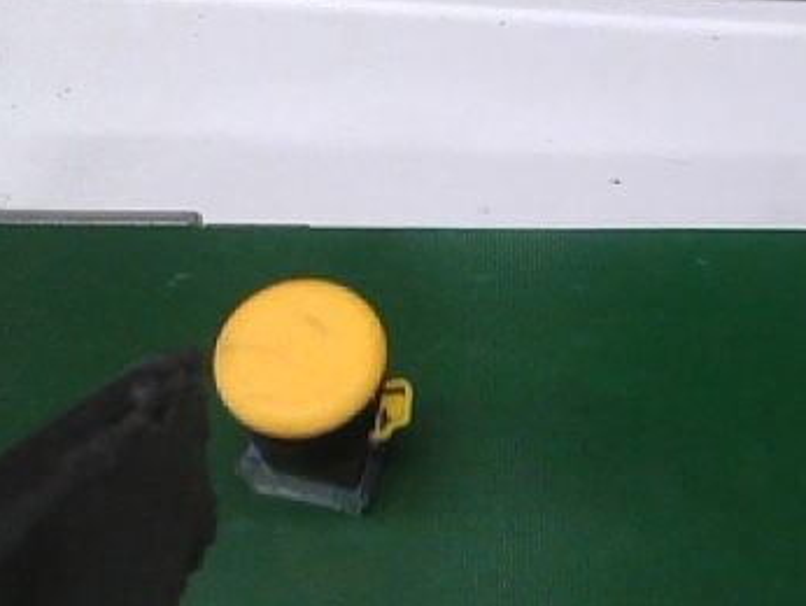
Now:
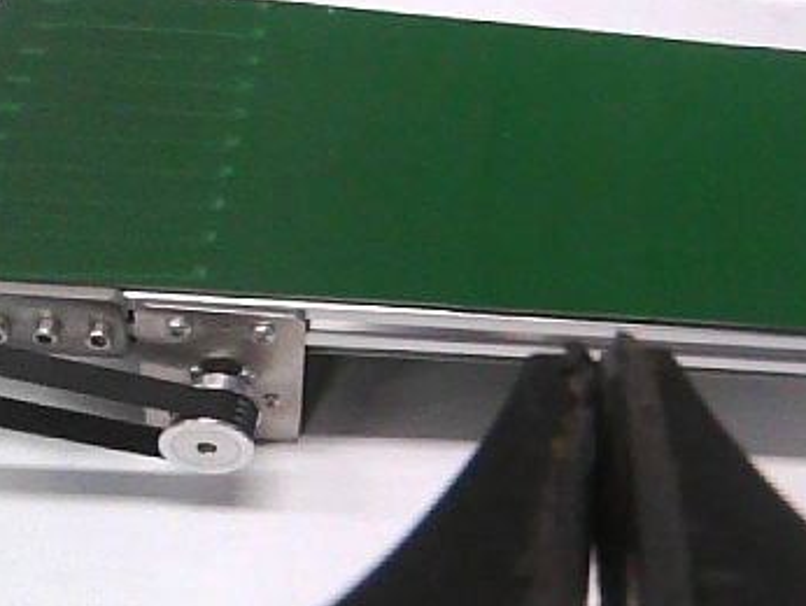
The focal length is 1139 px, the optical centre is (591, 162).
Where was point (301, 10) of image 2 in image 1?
[304, 240]
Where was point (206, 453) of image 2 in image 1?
out of view
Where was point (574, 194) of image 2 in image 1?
[655, 523]
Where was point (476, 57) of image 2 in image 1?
[524, 292]
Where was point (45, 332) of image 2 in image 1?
out of view
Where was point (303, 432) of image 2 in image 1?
out of view
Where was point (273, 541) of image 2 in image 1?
out of view
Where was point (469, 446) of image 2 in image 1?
out of view
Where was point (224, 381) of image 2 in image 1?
out of view
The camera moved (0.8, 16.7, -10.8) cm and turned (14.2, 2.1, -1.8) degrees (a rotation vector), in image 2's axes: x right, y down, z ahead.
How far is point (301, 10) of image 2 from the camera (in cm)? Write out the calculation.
Match in image 1: (304, 240)
Lens distortion: small
With the camera's turn undone = (304, 240) rotated by (-14.2, -2.1, 1.8) degrees = (237, 526)
Disparity in y = 526 − 10 = 516 px
Pixels from centre = 526 − 162 = 364 px
Depth = (focal length × move down − pixels from centre × move ahead) ÷ disparity = (1139 × 16.7 − 364 × (-10.8)) ÷ 516 = (19021.3 − (-3931.2)) ÷ 516 = 22952.5 ÷ 516 = 44.5 cm
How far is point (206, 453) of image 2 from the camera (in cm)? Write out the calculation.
Match in image 1: out of view, so can't triangulate
Depth by eye ≈ 34.7 cm
